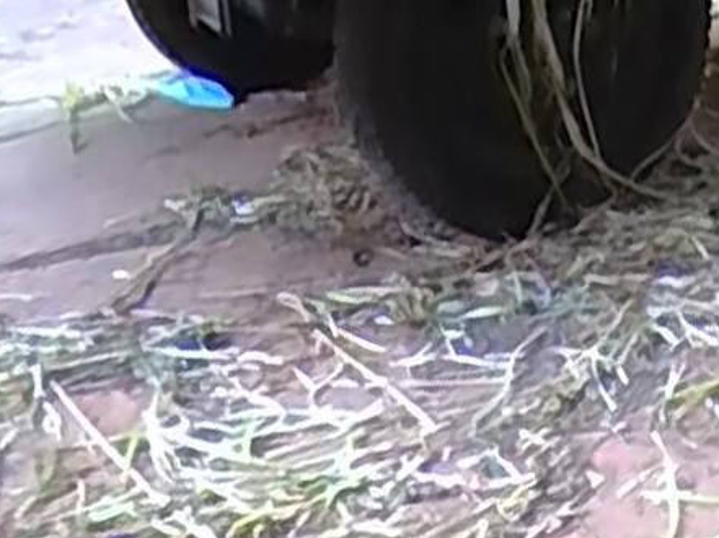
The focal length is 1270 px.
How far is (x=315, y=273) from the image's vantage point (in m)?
1.605

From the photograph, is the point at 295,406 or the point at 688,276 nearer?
the point at 295,406

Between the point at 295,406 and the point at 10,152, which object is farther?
the point at 10,152

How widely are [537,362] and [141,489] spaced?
429 mm

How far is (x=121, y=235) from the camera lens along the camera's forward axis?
1830 millimetres

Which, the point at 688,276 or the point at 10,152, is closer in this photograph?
the point at 688,276

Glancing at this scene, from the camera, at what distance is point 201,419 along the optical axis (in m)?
1.281

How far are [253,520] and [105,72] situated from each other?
5.364ft

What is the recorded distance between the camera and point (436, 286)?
151.8cm

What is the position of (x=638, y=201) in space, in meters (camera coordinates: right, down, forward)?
(0.371, -0.090, 1.663)

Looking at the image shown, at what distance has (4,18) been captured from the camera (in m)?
2.350

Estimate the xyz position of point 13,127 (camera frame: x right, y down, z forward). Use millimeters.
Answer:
(-628, -257, 2400)

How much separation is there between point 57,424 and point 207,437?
0.537 ft

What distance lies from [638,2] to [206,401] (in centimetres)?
68.4

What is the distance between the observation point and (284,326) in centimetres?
146.8

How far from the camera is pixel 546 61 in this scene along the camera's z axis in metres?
1.527

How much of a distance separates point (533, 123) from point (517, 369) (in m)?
0.395

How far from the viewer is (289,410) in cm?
129.3

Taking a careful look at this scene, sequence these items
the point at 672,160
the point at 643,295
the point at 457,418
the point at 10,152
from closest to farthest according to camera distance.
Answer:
the point at 457,418 < the point at 643,295 < the point at 672,160 < the point at 10,152

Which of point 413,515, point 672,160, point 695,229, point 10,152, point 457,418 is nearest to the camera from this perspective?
point 413,515

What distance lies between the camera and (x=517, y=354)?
1357 mm

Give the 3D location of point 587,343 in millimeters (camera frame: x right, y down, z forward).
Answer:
(244, 79, 1337)

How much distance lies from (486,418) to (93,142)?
1.232 m
